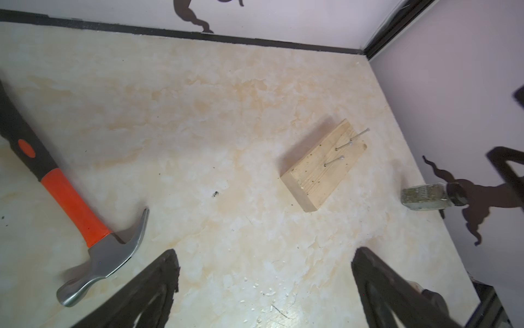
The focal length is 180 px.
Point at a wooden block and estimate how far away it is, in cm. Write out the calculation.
Position in the image: (312, 180)
Edges: (311, 149), (341, 180)
Size in pixels = sqrt((341 - 311)**2 + (180 - 149)**2) = 43 px
Physical size ~ 8.2 cm
Distance = focal length * physical size / size in pixels = 180 * 8.2 / 43 = 34.3 cm
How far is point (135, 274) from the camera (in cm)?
23.0
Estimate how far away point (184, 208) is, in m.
0.271
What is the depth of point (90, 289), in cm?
21.2
